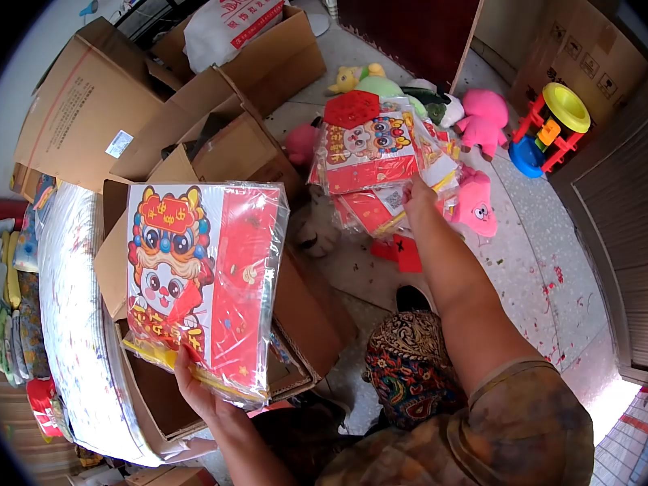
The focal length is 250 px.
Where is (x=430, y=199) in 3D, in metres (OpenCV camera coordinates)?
(0.188, -0.079, 0.408)

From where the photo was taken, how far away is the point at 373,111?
57.8cm

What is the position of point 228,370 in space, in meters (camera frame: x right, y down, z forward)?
(-0.105, 0.134, 0.228)

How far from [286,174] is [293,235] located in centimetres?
16.7

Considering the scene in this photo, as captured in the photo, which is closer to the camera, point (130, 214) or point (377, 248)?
point (130, 214)

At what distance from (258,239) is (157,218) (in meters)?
0.148

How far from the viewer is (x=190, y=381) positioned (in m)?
0.228

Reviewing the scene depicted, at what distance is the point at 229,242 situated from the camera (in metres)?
0.241

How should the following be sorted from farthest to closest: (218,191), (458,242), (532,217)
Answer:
(532,217) > (458,242) > (218,191)

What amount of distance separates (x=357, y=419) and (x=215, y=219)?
71.5 cm

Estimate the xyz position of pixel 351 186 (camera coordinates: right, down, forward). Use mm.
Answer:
(60, -126, 543)

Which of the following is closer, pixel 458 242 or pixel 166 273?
pixel 166 273

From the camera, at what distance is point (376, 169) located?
525 mm

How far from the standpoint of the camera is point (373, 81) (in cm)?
62.6

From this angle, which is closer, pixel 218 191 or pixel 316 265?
pixel 218 191

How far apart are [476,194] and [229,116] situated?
2.489ft

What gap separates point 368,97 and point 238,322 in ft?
2.121

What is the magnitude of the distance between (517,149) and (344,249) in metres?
0.706

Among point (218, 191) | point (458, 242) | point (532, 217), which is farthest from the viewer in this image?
point (532, 217)

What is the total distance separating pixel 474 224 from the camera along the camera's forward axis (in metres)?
0.587

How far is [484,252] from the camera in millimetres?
623

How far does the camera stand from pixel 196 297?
24.8cm

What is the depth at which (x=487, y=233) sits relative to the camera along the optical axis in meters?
0.581
